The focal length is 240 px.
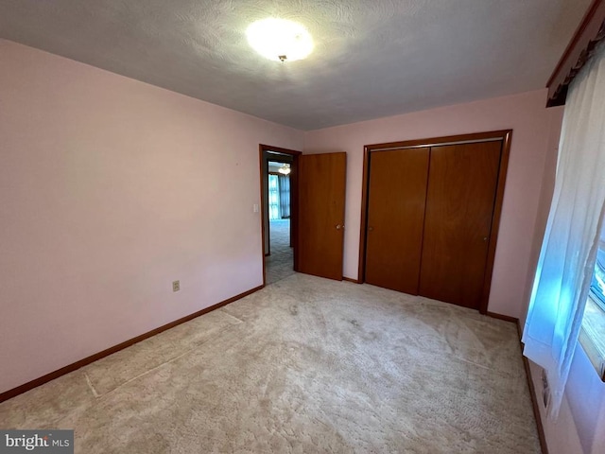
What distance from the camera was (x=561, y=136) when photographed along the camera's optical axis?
1431 millimetres

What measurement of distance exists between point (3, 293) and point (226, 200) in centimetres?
178

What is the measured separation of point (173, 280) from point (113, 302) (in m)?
0.49

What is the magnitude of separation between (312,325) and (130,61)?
8.69 feet

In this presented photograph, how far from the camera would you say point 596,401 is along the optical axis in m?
0.88

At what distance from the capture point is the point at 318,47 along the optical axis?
153 centimetres

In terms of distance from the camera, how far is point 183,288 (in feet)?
8.20

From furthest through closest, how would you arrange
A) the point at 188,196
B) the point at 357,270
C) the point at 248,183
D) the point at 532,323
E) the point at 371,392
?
the point at 357,270, the point at 248,183, the point at 188,196, the point at 371,392, the point at 532,323

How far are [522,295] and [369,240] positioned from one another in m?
1.71

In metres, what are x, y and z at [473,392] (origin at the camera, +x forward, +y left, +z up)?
(1.65, -1.16, -1.13)

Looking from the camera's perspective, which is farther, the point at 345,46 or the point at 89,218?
the point at 89,218

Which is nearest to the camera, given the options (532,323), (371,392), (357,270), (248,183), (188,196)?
(532,323)

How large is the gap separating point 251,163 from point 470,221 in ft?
8.64

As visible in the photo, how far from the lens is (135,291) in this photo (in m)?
2.15

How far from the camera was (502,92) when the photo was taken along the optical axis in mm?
2271

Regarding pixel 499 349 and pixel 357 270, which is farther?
pixel 357 270

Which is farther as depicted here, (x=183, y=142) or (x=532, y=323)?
(x=183, y=142)

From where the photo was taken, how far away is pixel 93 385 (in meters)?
1.71

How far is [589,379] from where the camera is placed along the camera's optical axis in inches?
37.3

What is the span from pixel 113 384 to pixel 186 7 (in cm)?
238

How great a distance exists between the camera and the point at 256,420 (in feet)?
4.76

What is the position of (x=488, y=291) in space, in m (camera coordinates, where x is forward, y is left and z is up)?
(2.65, -2.04, -0.71)

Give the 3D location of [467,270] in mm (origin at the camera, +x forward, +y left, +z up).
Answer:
(2791, -1902, -507)
